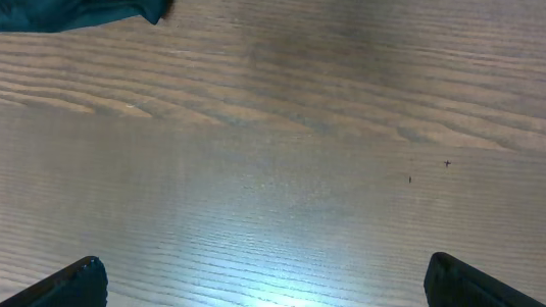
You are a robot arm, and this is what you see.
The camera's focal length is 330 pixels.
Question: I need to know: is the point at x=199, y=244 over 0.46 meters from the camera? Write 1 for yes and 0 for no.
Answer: 0

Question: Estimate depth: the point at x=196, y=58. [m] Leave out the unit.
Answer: 0.331

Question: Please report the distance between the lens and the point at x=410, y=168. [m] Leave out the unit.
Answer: 0.319

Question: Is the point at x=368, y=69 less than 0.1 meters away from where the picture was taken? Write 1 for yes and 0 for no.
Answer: 0

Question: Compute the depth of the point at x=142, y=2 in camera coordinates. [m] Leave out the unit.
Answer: 0.304

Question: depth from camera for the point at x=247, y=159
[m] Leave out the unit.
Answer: 0.323

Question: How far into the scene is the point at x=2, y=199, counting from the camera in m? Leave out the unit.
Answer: 0.326

